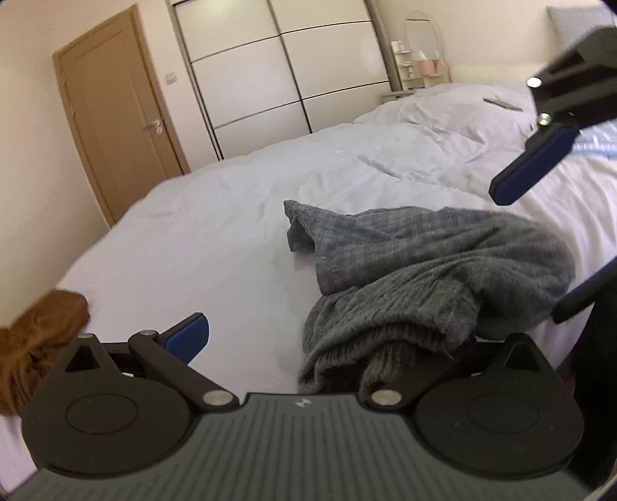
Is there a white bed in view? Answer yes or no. Yes.
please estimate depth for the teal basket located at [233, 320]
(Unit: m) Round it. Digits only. No teal basket in this image.
